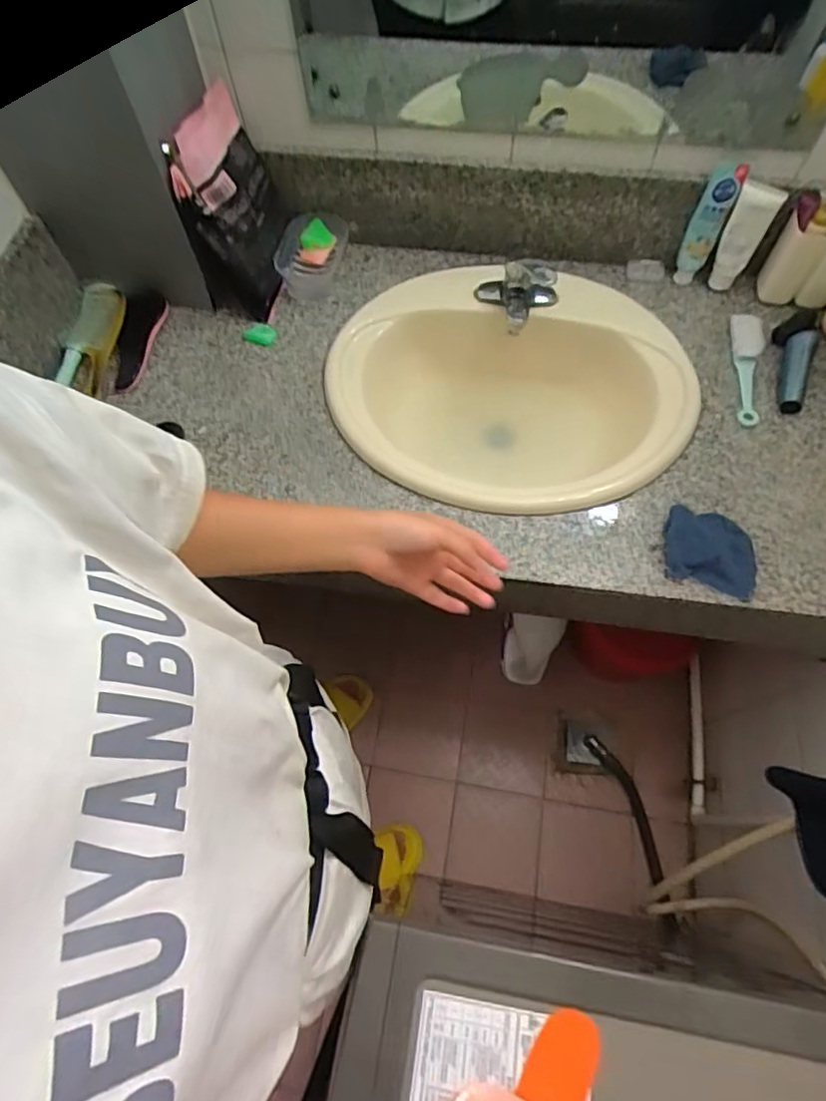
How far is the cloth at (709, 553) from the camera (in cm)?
75.5
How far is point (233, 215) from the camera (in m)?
0.866
